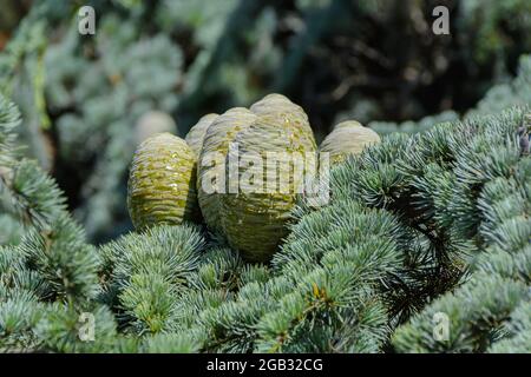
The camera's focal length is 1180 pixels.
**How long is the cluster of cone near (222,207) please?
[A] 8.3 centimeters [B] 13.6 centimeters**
[B]

